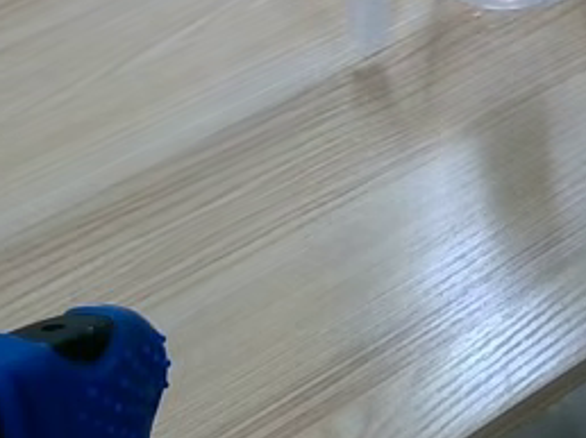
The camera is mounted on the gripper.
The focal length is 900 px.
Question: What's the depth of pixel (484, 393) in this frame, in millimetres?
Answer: Roughly 310 millimetres.

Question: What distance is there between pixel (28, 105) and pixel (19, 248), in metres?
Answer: 0.096 metres

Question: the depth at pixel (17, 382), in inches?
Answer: About 3.6 inches.

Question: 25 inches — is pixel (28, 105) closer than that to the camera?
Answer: Yes

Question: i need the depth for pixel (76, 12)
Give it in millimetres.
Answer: It's 527 millimetres away.

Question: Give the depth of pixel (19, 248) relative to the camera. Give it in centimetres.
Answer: The depth is 41.4 centimetres.

